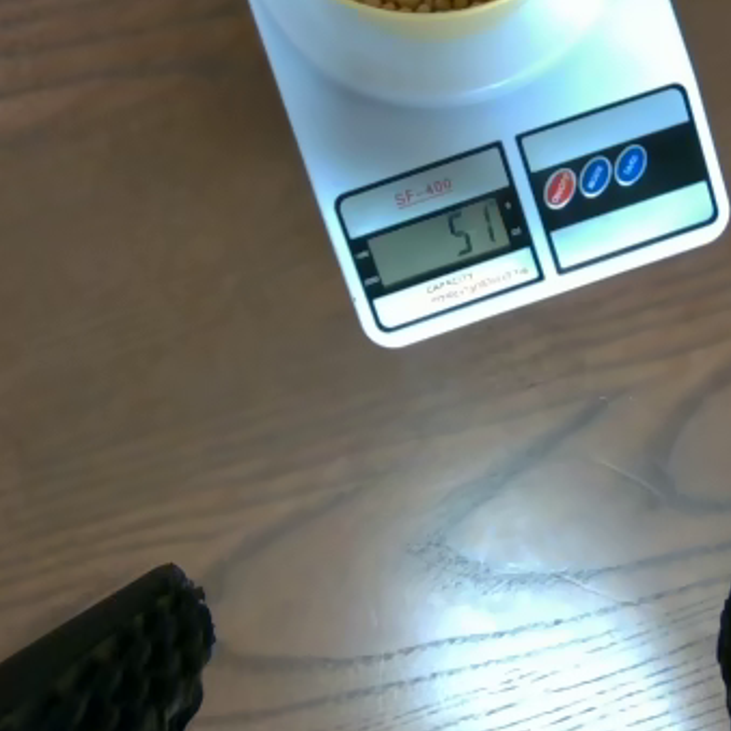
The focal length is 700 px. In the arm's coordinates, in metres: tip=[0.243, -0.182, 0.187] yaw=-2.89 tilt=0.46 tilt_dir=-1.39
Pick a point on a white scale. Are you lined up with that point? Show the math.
White scale: pixel (484, 212)
Going straight down, the gripper lands at: (447, 445)
Error right in the picture ~ 0.013 m
Error up in the picture ~ 0.092 m
Picture right, in the arm's axes = (cos(yaw), sin(yaw)) = (cos(-2.89), sin(-2.89)) = (-0.969, -0.249)
Picture up, in the arm's axes = (-sin(yaw), cos(yaw)) = (0.249, -0.969)
Move = error right * picture right + error up * picture up = 0.013 * (-0.969, -0.249) + 0.092 * (0.249, -0.969) = (0.010, -0.092) m
New position = tip + move = (0.243, -0.182) + (0.010, -0.092) = (0.253, -0.274) m
Length of the move = sqrt(0.010**2 + (-0.092)**2) = 0.093 m
Lined up (within 0.02 m)? 0.093 >= 0.02, so no
